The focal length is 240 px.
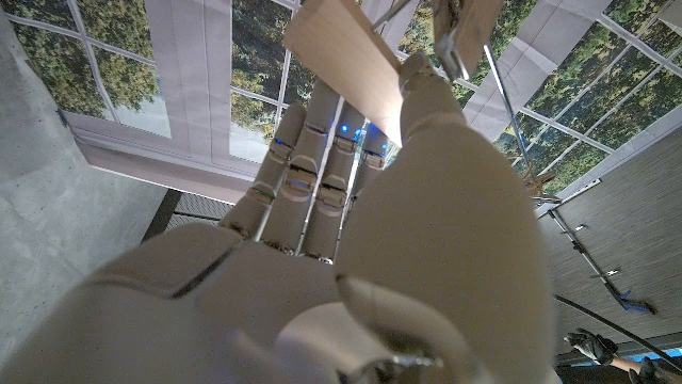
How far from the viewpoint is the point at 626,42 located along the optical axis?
0.54 metres

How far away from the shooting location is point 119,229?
3.539 ft

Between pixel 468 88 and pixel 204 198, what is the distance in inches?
62.52

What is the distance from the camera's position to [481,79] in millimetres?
574

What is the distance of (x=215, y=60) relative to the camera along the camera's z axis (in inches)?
20.57

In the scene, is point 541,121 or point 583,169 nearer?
point 541,121

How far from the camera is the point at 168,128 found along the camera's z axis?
645 millimetres

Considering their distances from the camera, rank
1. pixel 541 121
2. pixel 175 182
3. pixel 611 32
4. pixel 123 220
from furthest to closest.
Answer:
1. pixel 123 220
2. pixel 175 182
3. pixel 541 121
4. pixel 611 32

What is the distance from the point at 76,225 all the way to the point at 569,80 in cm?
155.7

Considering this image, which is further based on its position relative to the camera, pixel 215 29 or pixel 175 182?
pixel 175 182

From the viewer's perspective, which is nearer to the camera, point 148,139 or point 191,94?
point 191,94

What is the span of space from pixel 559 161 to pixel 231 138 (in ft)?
3.36

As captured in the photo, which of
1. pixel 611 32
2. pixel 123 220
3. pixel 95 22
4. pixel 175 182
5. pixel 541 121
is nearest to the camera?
pixel 95 22

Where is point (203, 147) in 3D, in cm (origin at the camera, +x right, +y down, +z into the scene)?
(-41.5, -14.2, 69.0)

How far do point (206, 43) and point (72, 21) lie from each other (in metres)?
0.24

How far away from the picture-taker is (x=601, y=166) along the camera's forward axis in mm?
789

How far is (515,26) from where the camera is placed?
0.50 m

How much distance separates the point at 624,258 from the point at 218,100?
2240 mm

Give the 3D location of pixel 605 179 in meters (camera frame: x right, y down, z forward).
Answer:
(1.703, -0.125, 1.546)

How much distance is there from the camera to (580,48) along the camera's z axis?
1.776 ft

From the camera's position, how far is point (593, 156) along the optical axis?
75.7 cm

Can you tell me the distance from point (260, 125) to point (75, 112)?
1.520ft

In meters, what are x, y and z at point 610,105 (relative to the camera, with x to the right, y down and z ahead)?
(0.716, -0.238, 0.640)
